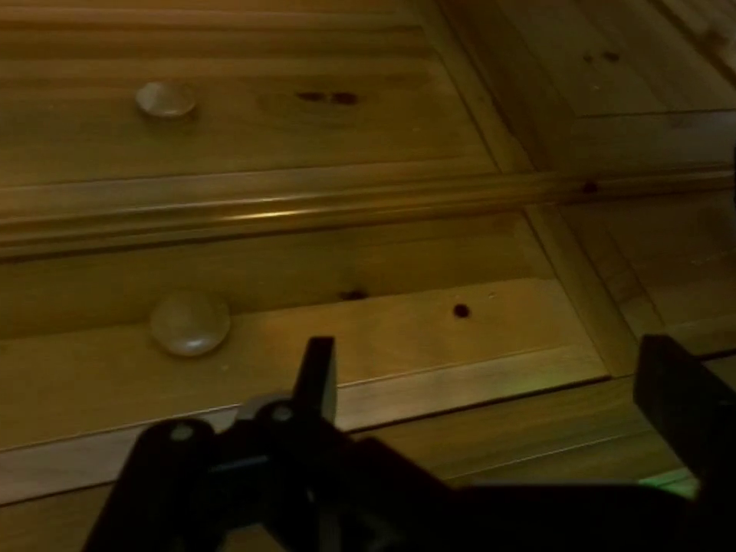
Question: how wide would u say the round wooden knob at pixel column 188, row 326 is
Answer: 0.045m

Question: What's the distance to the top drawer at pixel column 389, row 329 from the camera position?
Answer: 0.365m

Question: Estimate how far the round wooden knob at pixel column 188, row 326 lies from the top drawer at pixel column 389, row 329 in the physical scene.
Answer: 0.123m

